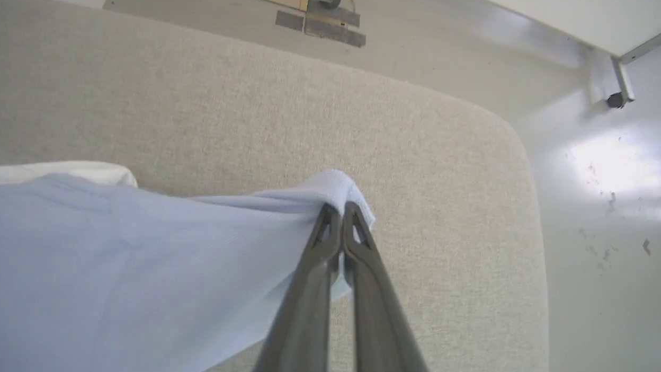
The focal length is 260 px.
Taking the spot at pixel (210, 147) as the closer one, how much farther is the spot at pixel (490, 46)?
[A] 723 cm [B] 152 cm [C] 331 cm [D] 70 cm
D
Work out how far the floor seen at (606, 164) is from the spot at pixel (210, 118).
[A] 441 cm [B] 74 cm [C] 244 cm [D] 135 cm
D
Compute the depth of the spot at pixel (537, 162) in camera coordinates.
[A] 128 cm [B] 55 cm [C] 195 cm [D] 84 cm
D
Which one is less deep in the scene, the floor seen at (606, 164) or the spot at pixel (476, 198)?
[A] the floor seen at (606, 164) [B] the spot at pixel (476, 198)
B
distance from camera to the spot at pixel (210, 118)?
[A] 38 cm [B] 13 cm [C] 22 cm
C
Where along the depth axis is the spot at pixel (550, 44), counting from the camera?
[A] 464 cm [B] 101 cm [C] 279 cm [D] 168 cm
B
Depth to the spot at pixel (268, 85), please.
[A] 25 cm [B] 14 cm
A
